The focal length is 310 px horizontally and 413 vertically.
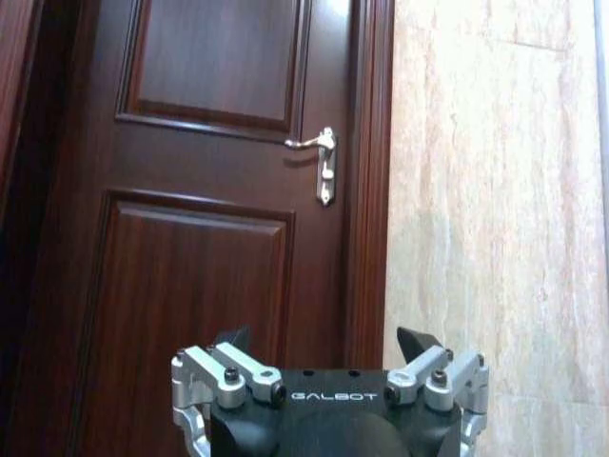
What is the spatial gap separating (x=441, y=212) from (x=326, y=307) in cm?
31.1

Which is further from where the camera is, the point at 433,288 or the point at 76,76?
the point at 76,76

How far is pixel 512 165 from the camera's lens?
0.72 meters

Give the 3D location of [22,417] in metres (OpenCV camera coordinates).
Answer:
(-0.632, 0.305, 0.685)

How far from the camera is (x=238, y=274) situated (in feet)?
2.48

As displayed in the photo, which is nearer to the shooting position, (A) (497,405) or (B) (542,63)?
(A) (497,405)

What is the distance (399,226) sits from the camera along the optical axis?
68.7 cm

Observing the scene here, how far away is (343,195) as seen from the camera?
30.67 inches

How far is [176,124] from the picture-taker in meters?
0.79

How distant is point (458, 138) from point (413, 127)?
108mm

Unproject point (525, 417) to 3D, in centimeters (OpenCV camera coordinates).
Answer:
(45.9, 29.5, 65.9)

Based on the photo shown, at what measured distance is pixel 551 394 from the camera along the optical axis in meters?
0.67

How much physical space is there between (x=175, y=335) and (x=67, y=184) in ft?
1.26

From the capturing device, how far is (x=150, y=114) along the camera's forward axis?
78.8cm

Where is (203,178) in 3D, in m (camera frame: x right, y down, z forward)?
(-0.266, -0.101, 0.777)

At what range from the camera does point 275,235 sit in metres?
0.77

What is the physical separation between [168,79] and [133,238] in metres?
0.32

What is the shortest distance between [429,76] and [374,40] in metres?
0.15

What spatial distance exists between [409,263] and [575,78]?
1.830 feet

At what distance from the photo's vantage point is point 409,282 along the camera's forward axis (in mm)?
673

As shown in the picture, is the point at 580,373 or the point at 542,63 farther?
the point at 542,63
